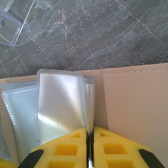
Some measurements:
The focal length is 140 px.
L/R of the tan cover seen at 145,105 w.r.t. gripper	right
